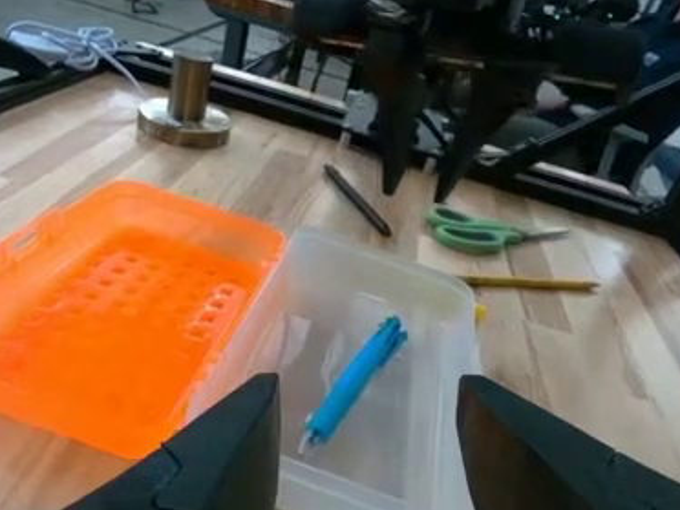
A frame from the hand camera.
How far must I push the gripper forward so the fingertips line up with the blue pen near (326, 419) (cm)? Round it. Estimated 17 centimetres.
